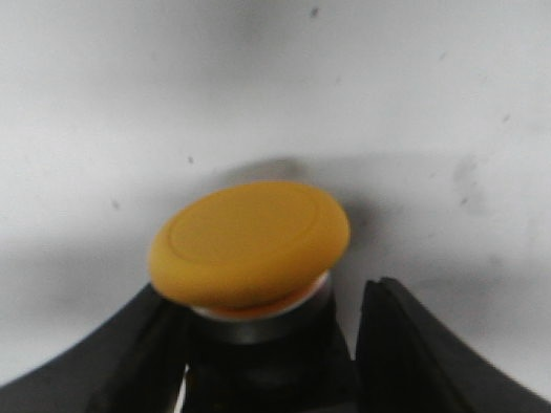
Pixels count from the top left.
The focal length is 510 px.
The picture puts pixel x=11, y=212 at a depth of thirteen centimetres.
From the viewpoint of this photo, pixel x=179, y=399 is twelve centimetres away.
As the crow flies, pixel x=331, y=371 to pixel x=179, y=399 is four centimetres.
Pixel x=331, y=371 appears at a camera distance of eleven centimetres.
